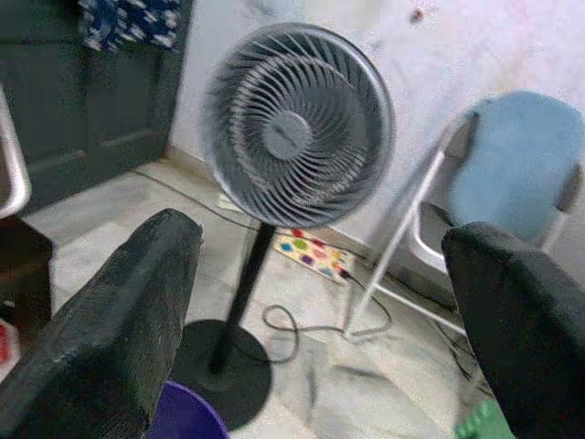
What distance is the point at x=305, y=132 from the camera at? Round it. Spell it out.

Forty-seven centimetres.

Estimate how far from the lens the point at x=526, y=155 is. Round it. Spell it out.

One hundred five centimetres.

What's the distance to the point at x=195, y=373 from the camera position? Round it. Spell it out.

Eighty-eight centimetres.

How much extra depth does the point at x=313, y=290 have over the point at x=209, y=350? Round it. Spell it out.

Thirty-two centimetres.

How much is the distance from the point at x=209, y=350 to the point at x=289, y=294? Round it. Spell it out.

Thirty-five centimetres.

